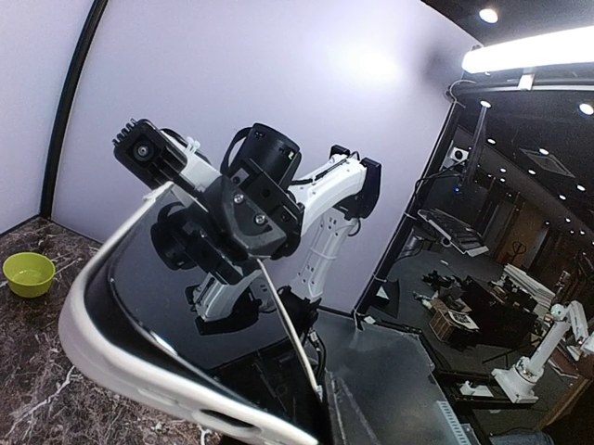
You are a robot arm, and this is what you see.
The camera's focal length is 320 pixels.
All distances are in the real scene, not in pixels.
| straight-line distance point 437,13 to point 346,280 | 81 cm. |
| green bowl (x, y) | 29,273 |
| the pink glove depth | Can't see any pink glove. |
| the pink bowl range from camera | Not found. |
